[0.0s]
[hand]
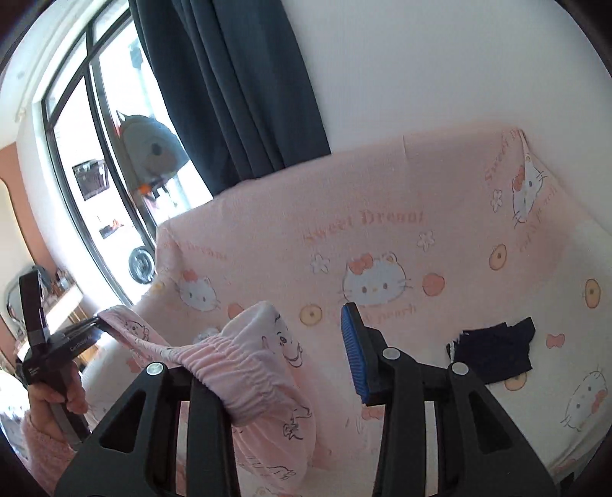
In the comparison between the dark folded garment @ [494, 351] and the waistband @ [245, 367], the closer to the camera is the waistband.
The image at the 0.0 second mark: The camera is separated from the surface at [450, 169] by 20.5 inches.
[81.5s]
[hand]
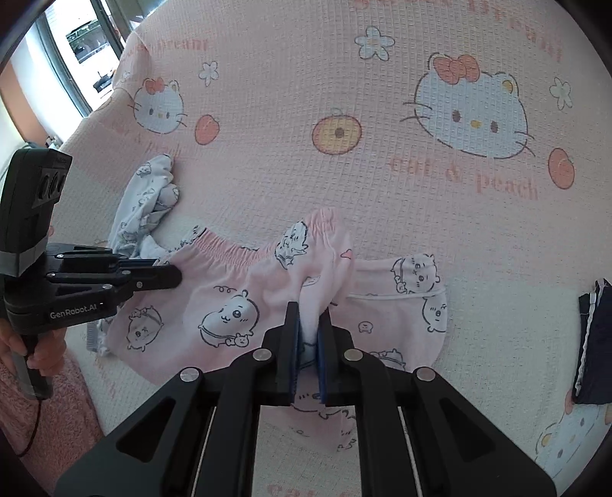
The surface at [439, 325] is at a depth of 5.8 inches.
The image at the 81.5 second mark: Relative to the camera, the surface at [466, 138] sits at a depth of 8.4 inches.
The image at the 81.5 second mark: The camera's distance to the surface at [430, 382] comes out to 2.4 inches.
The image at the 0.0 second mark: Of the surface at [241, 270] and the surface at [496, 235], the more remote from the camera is the surface at [241, 270].
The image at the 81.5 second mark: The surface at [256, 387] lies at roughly 2.6 inches from the camera.
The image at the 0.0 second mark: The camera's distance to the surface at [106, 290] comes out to 61.0 inches.
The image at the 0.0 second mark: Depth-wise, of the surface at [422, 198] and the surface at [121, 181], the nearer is the surface at [422, 198].
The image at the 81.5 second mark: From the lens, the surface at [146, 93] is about 14.1 inches away.
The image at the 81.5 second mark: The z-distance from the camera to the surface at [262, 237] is 9.8 inches.
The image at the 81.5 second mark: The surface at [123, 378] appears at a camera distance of 8.1 inches.
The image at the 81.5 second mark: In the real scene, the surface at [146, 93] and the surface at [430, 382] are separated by 25.7 inches, point to point.
